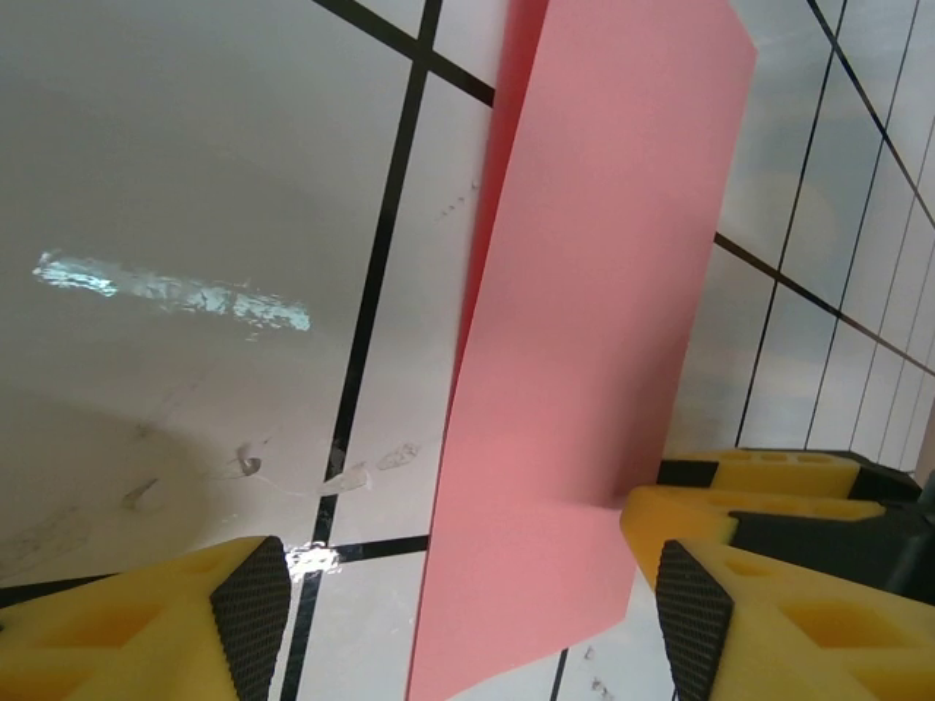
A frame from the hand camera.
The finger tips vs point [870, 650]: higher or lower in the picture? higher
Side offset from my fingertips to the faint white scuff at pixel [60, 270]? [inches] 2 in to the left
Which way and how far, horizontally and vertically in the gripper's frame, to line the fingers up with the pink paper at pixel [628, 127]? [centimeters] 4 cm to the right, 6 cm up
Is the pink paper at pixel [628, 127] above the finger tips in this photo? yes
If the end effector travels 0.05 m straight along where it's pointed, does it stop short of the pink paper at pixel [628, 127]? yes
